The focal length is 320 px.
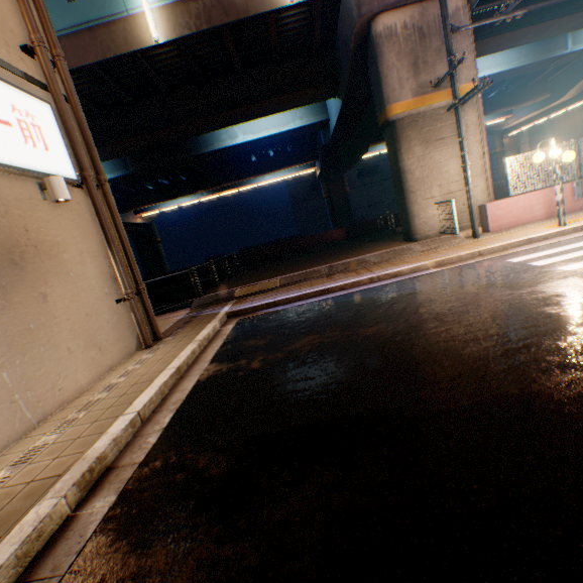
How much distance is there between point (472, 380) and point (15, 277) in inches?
251

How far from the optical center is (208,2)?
11587 mm

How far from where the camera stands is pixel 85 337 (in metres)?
6.03

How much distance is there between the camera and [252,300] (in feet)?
33.2

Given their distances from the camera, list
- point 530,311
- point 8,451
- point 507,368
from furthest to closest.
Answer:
point 530,311 > point 8,451 > point 507,368

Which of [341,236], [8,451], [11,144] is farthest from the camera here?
[341,236]

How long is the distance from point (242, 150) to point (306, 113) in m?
5.04

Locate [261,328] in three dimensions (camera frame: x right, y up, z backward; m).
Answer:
(-0.68, -0.85, -7.47)

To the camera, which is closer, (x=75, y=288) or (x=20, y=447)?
(x=20, y=447)

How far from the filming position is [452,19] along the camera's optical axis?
10.8 meters

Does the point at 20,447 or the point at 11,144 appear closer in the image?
the point at 20,447

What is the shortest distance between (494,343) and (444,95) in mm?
10808

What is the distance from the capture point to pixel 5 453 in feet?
13.5

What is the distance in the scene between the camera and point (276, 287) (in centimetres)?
1099

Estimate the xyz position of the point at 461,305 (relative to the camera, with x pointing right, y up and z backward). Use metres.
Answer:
(3.00, -0.24, -5.60)

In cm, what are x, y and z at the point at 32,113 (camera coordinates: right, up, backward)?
(-455, 313, -584)

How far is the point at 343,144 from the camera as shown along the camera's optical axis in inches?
1003

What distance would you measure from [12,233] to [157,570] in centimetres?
526

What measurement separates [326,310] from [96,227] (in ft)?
17.8

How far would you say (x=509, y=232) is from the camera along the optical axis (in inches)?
399

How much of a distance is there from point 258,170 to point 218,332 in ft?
88.4

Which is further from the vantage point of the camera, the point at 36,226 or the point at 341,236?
the point at 341,236

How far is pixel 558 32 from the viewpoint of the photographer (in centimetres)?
1578
